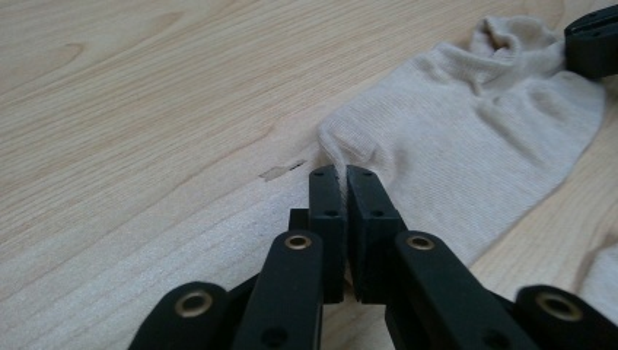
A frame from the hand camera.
I'd like the distance from the camera to pixel (245, 238). Report lengths in cm. A rough figure will do. Return JSON.
Answer:
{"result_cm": 11}
Does pixel (213, 190) sit beyond the 7 centimeters mark from the camera? Return JSON.
Answer:
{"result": true}
Estimate the distance between the camera and pixel (472, 175). Report lengths in cm. A rough figure will do. Return JSON.
Answer:
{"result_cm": 11}
Tell me how far into the scene pixel (284, 258) sits, measured from the camera. Report lengths in cm. A rough figure will do. Return JSON.
Answer:
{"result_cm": 7}
I'm wondering how far pixel (284, 258) is from pixel (472, 175). Report lengths in cm. A rough figure will do. Return JSON.
Answer:
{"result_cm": 8}
Estimate the camera's range to pixel (187, 142). Report lengths in cm. A rough figure will do. Return JSON.
Answer:
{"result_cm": 13}
From where this photo was taken, how far away is pixel (40, 333) in cm? A rough figure will do. Return JSON.
Answer:
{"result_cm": 9}
